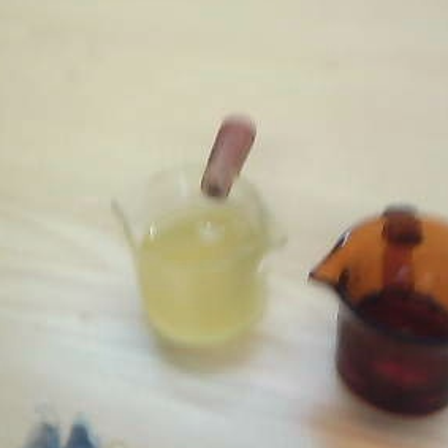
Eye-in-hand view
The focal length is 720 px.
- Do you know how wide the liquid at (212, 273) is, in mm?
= 53
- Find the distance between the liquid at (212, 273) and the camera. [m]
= 0.302
